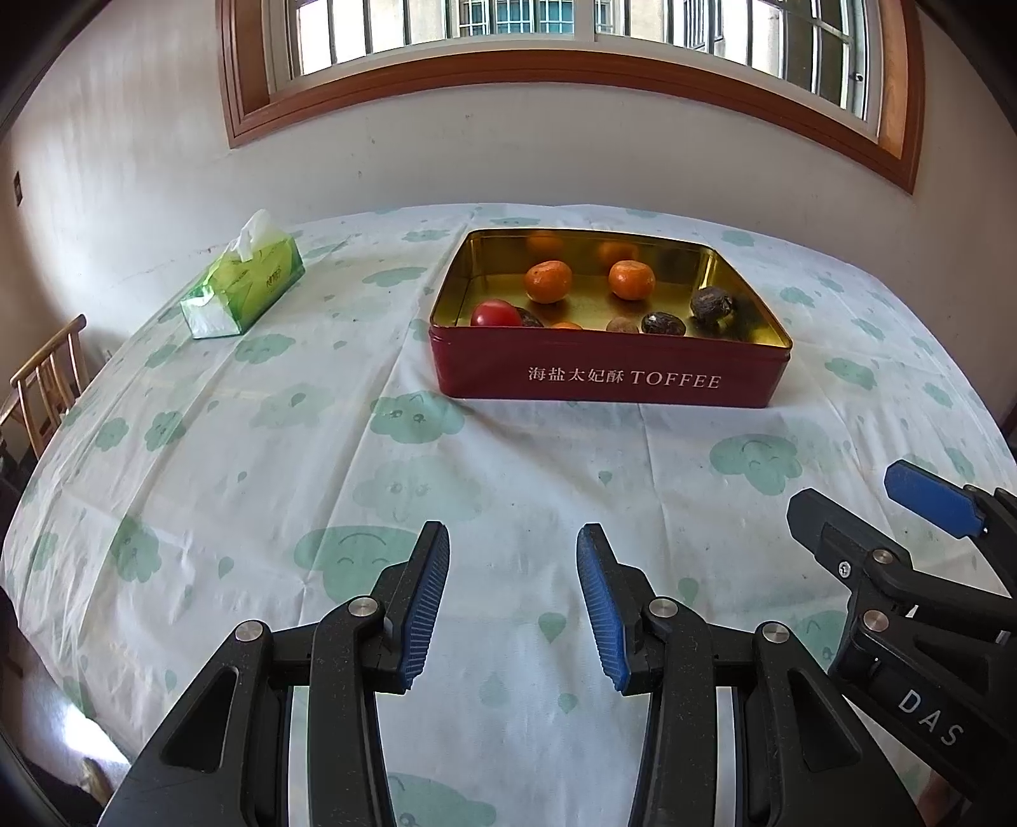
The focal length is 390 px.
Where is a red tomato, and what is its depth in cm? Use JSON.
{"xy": [489, 314], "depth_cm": 23.0}
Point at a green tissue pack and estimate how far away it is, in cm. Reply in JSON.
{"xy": [259, 265], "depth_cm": 33.2}
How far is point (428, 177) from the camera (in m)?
0.62
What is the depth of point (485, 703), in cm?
12.8
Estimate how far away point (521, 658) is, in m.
0.14
